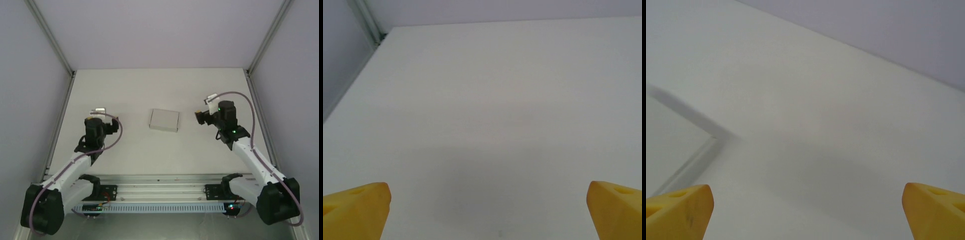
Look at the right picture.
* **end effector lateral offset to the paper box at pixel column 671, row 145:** 18.8 cm to the left
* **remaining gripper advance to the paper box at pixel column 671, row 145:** 15.4 cm
